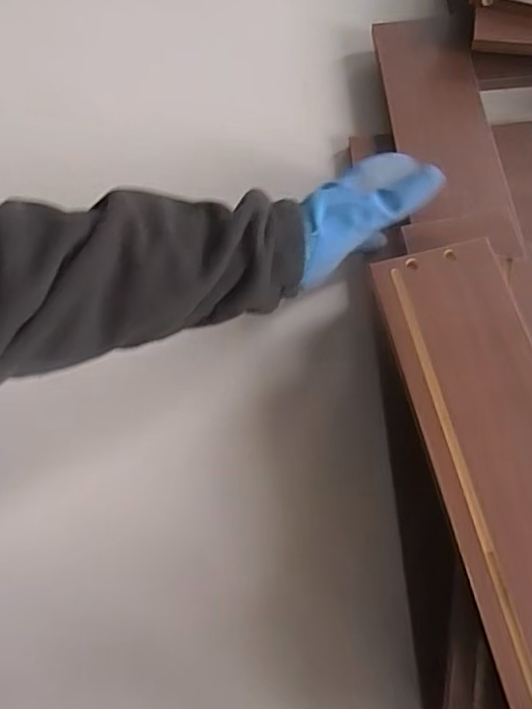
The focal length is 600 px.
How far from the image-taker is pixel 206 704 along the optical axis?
1.677 ft

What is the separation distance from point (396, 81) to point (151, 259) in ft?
1.301

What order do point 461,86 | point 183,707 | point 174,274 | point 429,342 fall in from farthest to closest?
point 461,86
point 183,707
point 429,342
point 174,274

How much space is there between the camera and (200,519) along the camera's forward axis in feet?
1.819

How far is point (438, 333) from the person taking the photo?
1.420ft

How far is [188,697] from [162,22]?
884 millimetres

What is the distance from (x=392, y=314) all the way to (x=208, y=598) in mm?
282

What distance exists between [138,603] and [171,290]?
284mm

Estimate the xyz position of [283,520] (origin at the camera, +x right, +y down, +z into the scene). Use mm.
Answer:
(17, 135, 551)

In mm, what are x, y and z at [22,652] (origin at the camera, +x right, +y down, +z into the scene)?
(-184, 219, 526)

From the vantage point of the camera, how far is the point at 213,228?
0.390 meters

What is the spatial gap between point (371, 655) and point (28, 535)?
0.957ft

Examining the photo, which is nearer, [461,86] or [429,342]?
[429,342]

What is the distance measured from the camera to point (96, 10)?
2.932 feet

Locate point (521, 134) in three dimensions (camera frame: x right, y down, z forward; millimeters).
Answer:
(275, -239, 592)

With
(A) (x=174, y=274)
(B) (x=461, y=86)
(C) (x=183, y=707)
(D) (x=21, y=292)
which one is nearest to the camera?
(D) (x=21, y=292)

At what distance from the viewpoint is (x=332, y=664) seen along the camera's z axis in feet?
1.674

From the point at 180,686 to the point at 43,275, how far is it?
0.342 m

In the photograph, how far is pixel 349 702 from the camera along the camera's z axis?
497mm

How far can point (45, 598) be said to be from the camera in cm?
53.7

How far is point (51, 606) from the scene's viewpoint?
537mm

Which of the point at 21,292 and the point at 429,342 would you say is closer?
the point at 21,292
